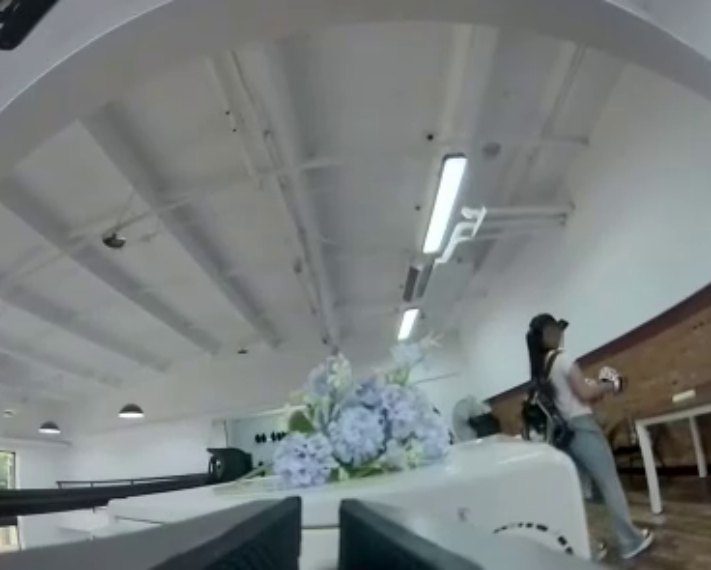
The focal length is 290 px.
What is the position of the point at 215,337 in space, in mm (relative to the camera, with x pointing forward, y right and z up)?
(5703, -2984, -1026)

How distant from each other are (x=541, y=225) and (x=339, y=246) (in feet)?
8.11

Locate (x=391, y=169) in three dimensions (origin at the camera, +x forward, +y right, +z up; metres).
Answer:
(3.039, 0.372, 1.202)

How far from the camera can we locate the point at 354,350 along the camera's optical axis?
20.286 feet

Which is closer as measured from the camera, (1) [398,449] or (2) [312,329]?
(1) [398,449]

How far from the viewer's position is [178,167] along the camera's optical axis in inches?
99.57

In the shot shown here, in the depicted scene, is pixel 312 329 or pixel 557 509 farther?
pixel 312 329

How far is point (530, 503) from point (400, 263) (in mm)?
4425

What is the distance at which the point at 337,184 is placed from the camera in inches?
122.25

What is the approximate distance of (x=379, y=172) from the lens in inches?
120.63

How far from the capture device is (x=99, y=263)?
125.14 inches

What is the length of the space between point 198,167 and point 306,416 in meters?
3.09

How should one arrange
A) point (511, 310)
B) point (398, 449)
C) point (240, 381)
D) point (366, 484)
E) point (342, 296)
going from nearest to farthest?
point (366, 484) < point (398, 449) < point (511, 310) < point (342, 296) < point (240, 381)

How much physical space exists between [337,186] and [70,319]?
191.16 inches

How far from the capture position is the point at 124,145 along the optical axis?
2165mm

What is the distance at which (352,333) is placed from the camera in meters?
6.35

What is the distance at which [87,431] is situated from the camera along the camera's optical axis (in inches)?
179.50

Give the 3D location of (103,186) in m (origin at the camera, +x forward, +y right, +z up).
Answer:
(2.377, -2.477, 1.143)

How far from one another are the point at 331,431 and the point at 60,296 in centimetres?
541.6

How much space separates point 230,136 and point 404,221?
7.174 feet

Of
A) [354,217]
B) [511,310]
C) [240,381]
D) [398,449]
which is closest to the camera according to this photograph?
[398,449]

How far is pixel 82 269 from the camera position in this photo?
306.0 cm

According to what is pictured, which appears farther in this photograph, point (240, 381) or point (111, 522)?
point (240, 381)
